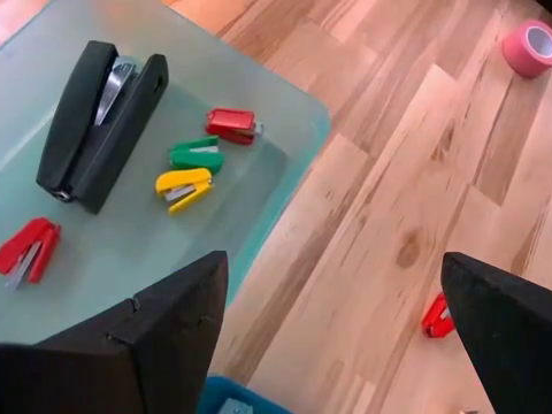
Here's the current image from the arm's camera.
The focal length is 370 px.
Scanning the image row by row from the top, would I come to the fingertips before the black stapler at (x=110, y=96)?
No
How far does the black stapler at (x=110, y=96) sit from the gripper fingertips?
Around 9.2 in
